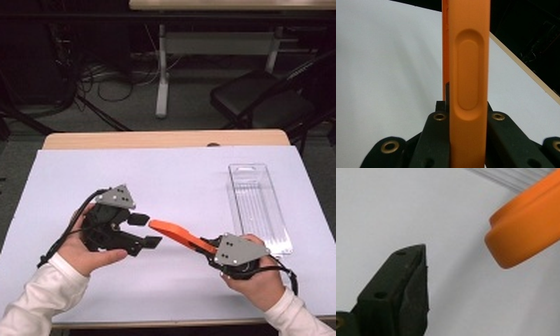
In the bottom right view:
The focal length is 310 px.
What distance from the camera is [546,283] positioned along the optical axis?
11.23 inches

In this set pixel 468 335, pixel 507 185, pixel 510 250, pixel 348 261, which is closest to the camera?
pixel 510 250

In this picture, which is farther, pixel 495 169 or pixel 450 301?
pixel 495 169

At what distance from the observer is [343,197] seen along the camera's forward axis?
0.326 m

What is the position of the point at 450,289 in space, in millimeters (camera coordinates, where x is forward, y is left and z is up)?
(279, -3, -34)

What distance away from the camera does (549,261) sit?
29.8 cm

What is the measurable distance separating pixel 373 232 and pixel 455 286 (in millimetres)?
95

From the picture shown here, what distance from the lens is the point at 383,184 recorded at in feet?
1.109

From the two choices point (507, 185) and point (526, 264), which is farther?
point (507, 185)

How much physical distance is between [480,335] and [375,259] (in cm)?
11.7

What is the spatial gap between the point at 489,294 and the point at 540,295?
1.91 inches

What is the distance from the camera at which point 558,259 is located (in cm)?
30.0

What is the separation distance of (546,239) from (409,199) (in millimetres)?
269

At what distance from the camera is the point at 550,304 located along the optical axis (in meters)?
0.275

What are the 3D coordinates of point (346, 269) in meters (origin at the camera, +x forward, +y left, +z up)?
(0.284, 0.088, -0.016)

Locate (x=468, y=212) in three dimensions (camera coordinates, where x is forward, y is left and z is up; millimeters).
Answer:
(325, -22, 40)

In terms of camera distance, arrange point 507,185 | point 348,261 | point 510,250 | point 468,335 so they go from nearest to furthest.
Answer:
1. point 510,250
2. point 468,335
3. point 348,261
4. point 507,185

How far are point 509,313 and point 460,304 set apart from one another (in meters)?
0.044

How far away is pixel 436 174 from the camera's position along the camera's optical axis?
1.148 feet

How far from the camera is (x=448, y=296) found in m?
0.275

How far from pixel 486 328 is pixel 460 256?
73 mm

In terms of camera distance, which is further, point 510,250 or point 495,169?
point 495,169

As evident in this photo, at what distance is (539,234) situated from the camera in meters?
0.072
